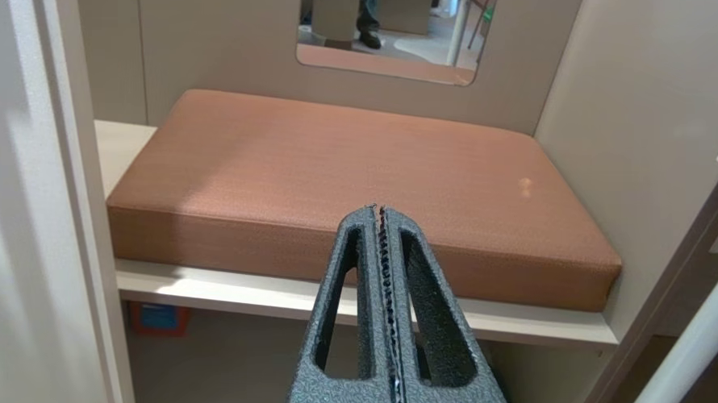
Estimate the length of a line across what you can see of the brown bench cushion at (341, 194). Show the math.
True span ≈ 64.3 cm
Opposite edges: (128, 170), (593, 223)
Apparent span = √((593 - 128)² + (223 - 170)²) = 468 px
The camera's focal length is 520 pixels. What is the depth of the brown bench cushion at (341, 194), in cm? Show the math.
Depth = focal length × true span / apparent span = 520 × 64.3 / 468 = 71.4 cm
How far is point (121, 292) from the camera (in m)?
0.63
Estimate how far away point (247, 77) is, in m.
0.95
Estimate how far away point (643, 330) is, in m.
0.63
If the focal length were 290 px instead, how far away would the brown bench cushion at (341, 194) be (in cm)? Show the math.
Depth = focal length × true span / apparent span = 290 × 64.3 / 468 = 39.8 cm
